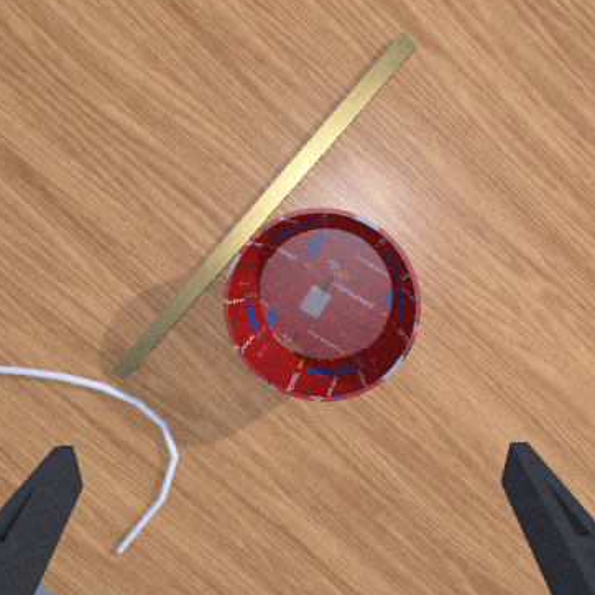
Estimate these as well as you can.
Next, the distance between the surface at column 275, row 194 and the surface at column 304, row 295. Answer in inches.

2.6 inches.

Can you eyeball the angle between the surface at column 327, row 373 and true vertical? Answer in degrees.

17°.

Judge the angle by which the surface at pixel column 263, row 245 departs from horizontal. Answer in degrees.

74°.

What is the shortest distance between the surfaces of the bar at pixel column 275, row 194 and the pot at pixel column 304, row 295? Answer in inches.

0.6 inches.

